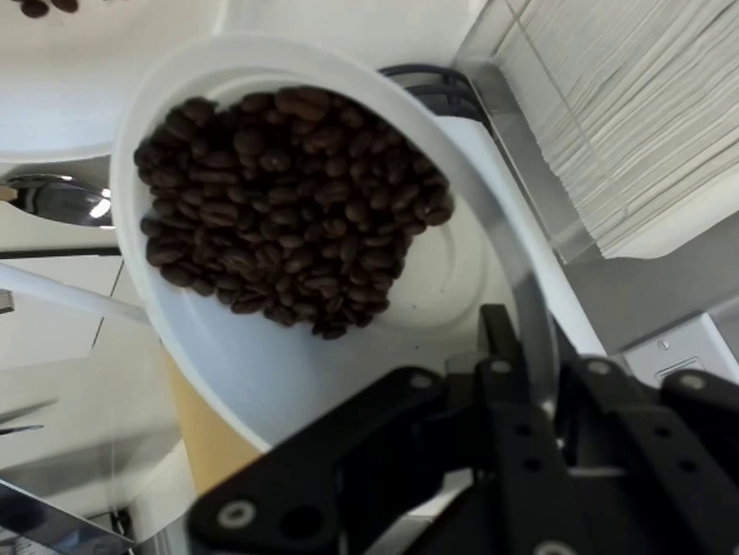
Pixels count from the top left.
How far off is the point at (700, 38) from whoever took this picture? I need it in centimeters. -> I'd estimate 24.3 centimeters.
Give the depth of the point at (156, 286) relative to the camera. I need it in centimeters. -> 20.2 centimeters.
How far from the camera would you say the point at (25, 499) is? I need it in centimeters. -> That's 93.3 centimeters.
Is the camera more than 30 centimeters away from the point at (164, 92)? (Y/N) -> N
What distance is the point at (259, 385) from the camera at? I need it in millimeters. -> It's 216 millimeters away.
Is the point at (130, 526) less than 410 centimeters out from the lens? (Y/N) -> Y
